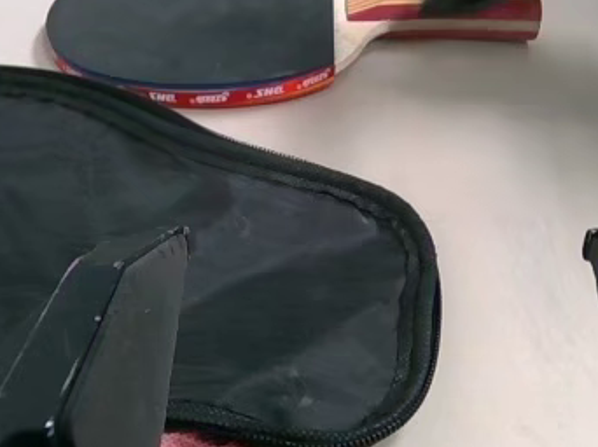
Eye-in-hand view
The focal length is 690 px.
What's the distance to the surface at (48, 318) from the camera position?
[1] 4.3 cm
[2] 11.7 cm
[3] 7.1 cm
[3] 7.1 cm
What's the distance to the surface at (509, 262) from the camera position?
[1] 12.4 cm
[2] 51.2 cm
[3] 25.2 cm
[3] 25.2 cm
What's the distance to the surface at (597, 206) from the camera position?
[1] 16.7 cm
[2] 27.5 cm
[2] 27.5 cm
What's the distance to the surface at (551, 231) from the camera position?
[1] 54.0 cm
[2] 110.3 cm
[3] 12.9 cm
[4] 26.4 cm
[4] 26.4 cm
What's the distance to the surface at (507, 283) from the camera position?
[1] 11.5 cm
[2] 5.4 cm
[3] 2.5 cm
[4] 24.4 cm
[4] 24.4 cm
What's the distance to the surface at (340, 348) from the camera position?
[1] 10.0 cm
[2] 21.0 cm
[2] 21.0 cm
